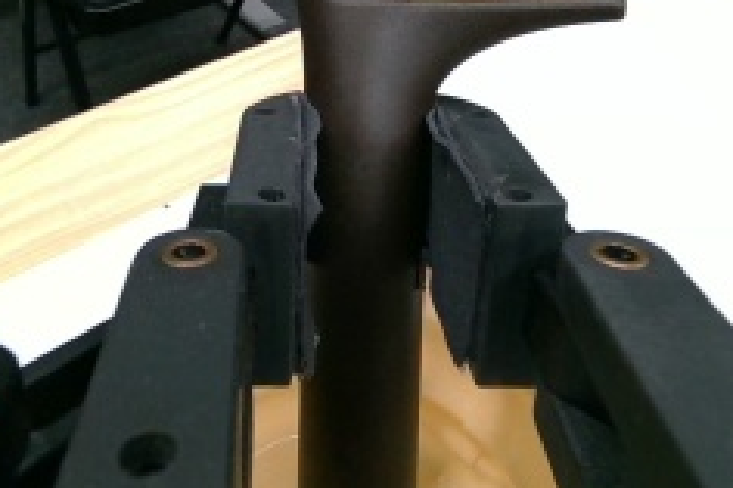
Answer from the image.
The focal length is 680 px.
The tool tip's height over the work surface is 13 centimetres.
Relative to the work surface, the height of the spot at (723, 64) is 0 centimetres.
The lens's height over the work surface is 21 centimetres.
